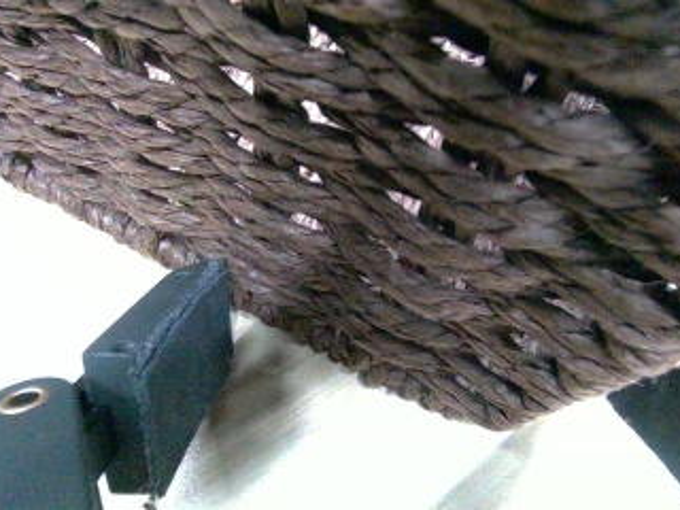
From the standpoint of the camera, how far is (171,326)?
0.068 m

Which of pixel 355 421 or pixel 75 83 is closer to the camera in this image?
pixel 75 83

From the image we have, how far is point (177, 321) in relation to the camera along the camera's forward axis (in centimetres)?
6.9

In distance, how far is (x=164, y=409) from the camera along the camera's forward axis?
6.6cm

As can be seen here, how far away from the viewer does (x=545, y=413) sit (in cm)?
7.3

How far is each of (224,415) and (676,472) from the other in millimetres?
86

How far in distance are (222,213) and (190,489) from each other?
5.6 cm

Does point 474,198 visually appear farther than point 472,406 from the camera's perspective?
No

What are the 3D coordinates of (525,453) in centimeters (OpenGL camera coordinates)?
(4.2, -4.4, -10.0)

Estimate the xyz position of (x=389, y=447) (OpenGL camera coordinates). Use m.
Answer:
(0.011, -0.042, -0.100)

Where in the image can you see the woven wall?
(423, 213)

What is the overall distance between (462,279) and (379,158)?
0.021 meters

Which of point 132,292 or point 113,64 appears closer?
point 113,64

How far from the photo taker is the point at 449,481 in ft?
0.319

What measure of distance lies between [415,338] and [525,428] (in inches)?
1.67

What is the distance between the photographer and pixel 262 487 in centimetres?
9.5

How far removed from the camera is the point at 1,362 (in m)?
0.105

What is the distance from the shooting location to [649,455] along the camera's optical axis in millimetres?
100
